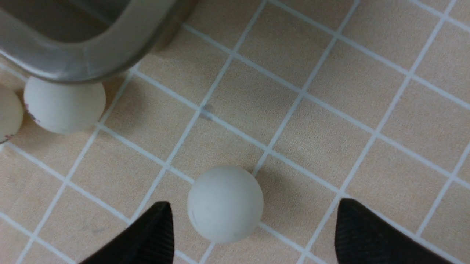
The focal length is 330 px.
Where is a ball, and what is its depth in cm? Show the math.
Location: (226, 193)
Edges: (225, 165), (225, 243)
Size in the image = 243 - 165 = 78 px
Real size ≈ 3.8 cm
Depth = focal length × real size / size in the image = 330 × 3.8 / 78 = 16.1 cm
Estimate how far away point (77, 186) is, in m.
0.203
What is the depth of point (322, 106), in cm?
19.5
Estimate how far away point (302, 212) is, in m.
0.193
